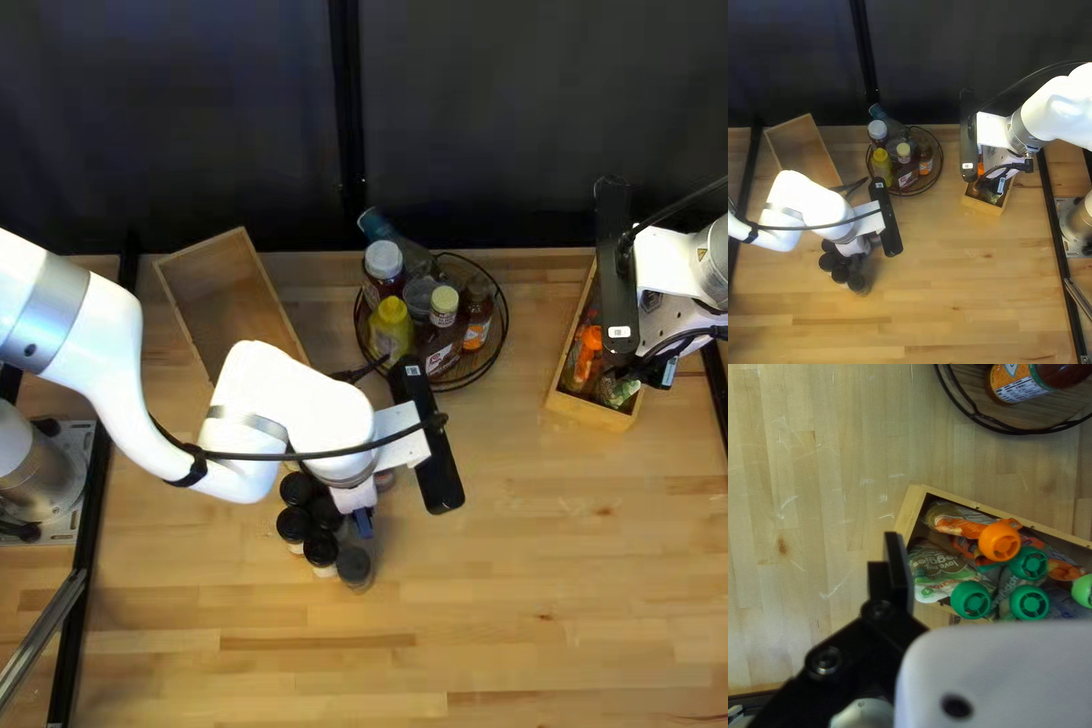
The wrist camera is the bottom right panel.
- closest to cam between the spot at (806, 670) and the orange label @ (1016, 381)?
- the spot at (806, 670)
- What's the camera depth reading for the spot at (837, 425)?
- 40.3 centimetres
- Along the viewing direction, how far away is the spot at (850, 571)?
- 45.0 centimetres
- Tell me how far into the scene the spot at (998, 517) sits, measured from the camera.
- 40.4 centimetres
- Between the spot at (876, 556) and the spot at (942, 521), which is further from where the shot was taken?
- the spot at (876, 556)
- Tell me if the spot at (802, 489) is nearer to the camera than 80 centimetres.
- yes
- So how far is the spot at (837, 425) from the orange label @ (1016, 381)?
- 19.3 centimetres
